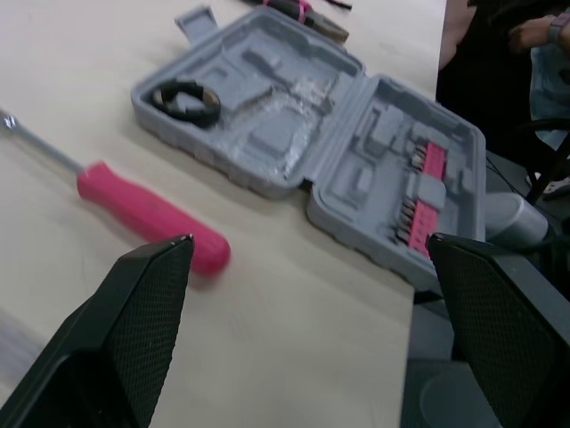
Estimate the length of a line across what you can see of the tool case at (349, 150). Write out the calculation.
Real size ≈ 24.6 cm
Opposite edges: (184, 54), (484, 229)
Apparent size = √((484 - 184)² + (229 - 54)²) = 347 px
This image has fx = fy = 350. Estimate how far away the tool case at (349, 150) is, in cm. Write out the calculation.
Distance = focal length · real size / apparent size = 350 · 24.6 / 347 = 24.8 cm
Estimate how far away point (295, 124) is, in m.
0.261
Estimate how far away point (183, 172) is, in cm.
21.5
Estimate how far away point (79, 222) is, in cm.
17.7
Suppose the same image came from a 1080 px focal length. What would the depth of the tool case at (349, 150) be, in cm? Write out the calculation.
Distance = focal length · real size / apparent size = 1080 · 24.6 / 347 = 76.6 cm
